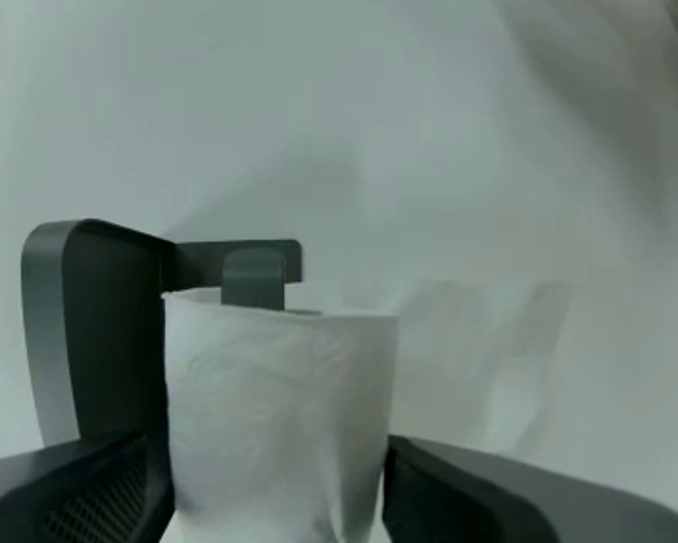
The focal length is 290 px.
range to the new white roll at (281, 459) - 5.5 centimetres.
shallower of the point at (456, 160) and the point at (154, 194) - The point at (154, 194).
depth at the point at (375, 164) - 18.8 centimetres.
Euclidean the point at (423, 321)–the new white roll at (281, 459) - 14.7 centimetres.
